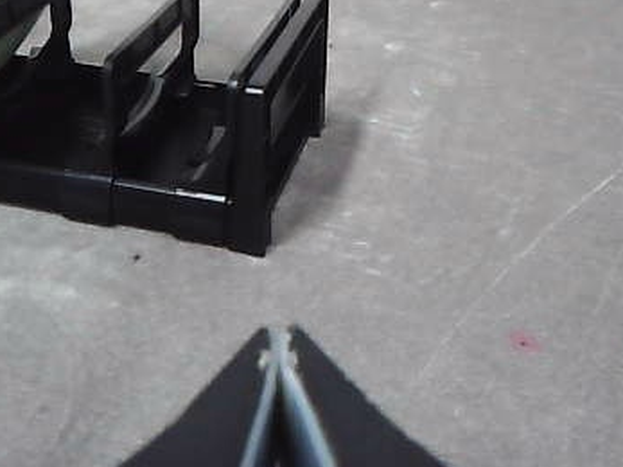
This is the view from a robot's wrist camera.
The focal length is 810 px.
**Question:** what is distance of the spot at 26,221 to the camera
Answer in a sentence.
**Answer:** It's about 35.3 cm away.

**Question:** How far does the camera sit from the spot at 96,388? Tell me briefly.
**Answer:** Depth: 27.8 cm.

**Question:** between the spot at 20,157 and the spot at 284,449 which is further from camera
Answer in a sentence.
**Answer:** The spot at 20,157 is further away.

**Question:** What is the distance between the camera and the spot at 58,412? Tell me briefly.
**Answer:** Roughly 26.9 cm.

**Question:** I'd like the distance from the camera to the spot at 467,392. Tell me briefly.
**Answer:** 28.5 cm, roughly.

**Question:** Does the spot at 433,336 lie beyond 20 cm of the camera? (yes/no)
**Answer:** Yes

